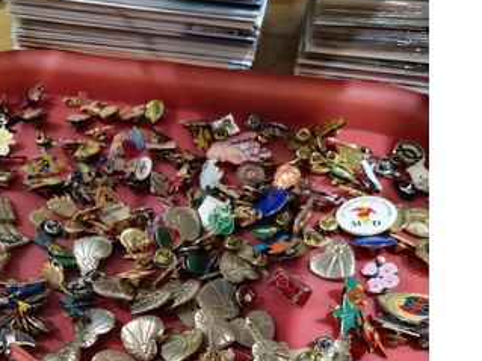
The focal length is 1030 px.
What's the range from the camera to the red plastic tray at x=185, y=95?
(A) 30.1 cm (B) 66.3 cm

B

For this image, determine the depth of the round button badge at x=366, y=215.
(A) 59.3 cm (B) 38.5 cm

A

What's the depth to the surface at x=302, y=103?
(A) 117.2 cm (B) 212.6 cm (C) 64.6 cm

C

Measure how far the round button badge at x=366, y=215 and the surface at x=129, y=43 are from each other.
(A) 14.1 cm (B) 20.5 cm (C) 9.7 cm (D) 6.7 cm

B

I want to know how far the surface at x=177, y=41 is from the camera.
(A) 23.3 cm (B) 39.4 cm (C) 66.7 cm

C

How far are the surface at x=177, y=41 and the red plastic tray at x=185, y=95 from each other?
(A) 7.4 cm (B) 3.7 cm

B

